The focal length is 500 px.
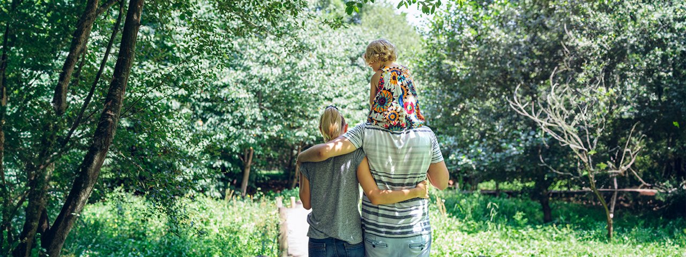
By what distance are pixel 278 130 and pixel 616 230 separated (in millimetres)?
7951

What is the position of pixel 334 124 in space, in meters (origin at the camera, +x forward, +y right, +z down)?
(2.72, -0.05, -0.02)

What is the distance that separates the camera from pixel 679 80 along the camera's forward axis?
830 cm

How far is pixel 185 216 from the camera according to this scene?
425cm

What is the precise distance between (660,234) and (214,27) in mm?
8234

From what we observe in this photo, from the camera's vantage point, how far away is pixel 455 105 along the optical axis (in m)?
11.8

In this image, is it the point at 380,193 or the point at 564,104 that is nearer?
the point at 380,193

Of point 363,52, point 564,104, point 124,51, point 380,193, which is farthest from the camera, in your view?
point 363,52

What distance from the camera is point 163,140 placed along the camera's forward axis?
4.34 m

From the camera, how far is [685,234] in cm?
830

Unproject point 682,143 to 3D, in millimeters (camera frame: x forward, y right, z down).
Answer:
(9203, 6193, 269)

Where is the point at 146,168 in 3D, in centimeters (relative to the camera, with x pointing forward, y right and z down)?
(416, -162, 33)

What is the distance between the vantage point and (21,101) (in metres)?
4.21

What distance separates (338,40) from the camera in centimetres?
1362

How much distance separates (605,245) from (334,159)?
21.0 feet

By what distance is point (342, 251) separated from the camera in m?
2.62

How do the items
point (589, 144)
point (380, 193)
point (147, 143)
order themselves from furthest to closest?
point (589, 144) > point (147, 143) > point (380, 193)

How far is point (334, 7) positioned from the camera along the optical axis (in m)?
16.6

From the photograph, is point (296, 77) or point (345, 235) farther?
point (296, 77)

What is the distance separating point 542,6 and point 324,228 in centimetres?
898

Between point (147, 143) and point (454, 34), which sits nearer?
point (147, 143)

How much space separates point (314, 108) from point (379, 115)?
424 inches

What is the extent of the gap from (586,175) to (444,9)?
4.69 m
